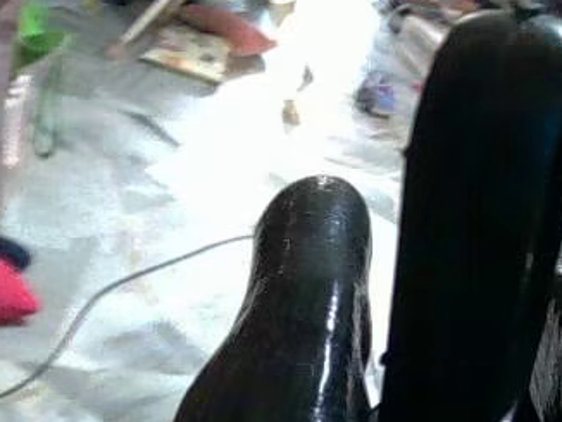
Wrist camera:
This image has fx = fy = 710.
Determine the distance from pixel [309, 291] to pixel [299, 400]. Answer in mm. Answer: 13
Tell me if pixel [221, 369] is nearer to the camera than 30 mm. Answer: no
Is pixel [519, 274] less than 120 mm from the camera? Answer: yes
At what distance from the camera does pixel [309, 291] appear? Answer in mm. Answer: 70
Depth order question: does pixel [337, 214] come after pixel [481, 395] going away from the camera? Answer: yes
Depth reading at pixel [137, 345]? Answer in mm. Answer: 1331
